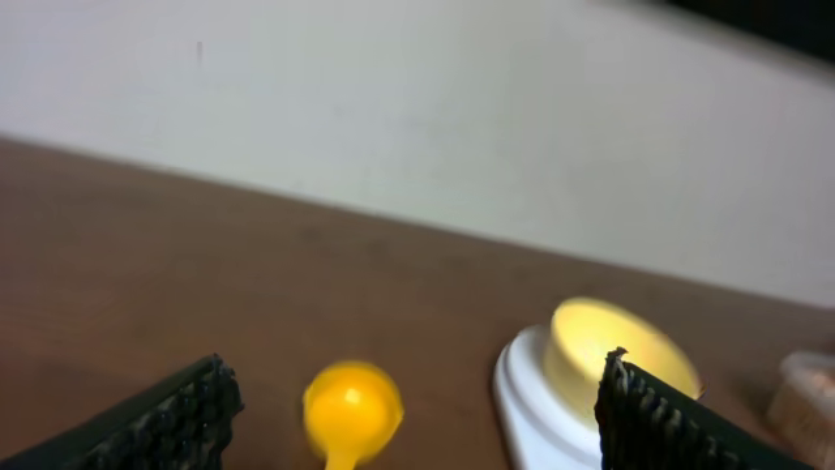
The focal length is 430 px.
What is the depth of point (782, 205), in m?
0.720
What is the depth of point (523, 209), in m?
0.665
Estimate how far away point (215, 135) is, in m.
0.562
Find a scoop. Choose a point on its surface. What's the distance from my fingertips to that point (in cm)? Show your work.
Where the fingertips would meet: pixel (416, 385), depth ≈ 9.5 cm
Scoop: pixel (352, 396), depth ≈ 31.3 cm
Ahead = object depth - fingertip depth = 31.3 - 9.5 = 21.8 cm
Right of the fingertips ≈ -4.9 cm
Down from the fingertips ≈ 8.5 cm
Straight-line distance = √(ahead² + right² + down²) = √(21.8² + (-4.9)² + 8.5²) = 23.9 cm
